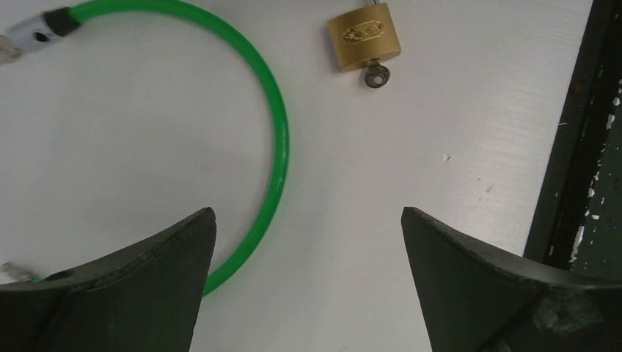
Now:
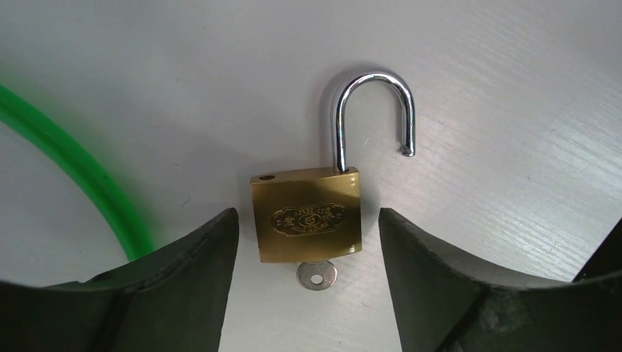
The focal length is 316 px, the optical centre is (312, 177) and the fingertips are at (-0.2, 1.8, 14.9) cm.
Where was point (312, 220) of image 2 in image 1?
[365, 31]
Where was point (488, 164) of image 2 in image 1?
out of view
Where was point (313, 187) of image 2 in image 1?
[362, 12]
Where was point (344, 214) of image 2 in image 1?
[383, 26]
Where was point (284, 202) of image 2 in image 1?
[347, 24]
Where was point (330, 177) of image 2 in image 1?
[370, 6]
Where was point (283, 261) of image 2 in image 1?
[354, 64]
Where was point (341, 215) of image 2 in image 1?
[382, 27]
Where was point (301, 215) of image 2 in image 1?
[358, 30]
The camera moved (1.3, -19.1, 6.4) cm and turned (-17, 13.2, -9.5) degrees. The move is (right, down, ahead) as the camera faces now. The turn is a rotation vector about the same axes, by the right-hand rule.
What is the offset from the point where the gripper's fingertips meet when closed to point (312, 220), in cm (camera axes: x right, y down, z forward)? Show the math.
Same point in image 1: (365, 31)
Lens distortion: small
Corrected for the turn = (365, 31) rotated by (17, -13.2, 9.5) degrees = (331, -92)
Shift in y = -92 - 220 = -312 px
Pixels from centre = -92 - 177 = -269 px
Depth = (focal length × move down - pixels from centre × move ahead) / shift = (316 × (-19.1) - (-269) × 6.4) / (-312) = (-6035.6 - (-1721.6)) / (-312) = -4314 / (-312) = 13.8 cm
Right of the camera = (x - centre x) × depth / focal length = (312 - 312) × 13.8 / 316 = 0.0 cm
Down from the camera = (y - centre y) × depth / focal length = (220 - 177) × 13.8 / 316 = 1.9 cm
From the fingertips = (right, down, depth) - fingertips = (0.0, 1.9, 13.8) - (-0.2, 1.8, 14.9) = (0.2, 0.1, -1.1) cm
Would the fingertips close on that exact spot? yes
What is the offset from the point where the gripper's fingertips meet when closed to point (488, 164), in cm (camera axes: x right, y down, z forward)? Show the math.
Same point in image 1: out of view, so can't triangulate
Depth by eye ≈ 15.2 cm
Right of the camera = (x - centre x) × depth / focal length = (488 - 312) × 15.2 / 316 = 8.5 cm
Down from the camera = (y - centre y) × depth / focal length = (164 - 177) × 15.2 / 316 = -0.6 cm
From the fingertips = (right, down, depth) - fingertips = (8.5, -0.6, 15.2) - (-0.2, 1.8, 14.9) = (8.7, -2.4, 0.3) cm
Would the fingertips close on that exact spot? no
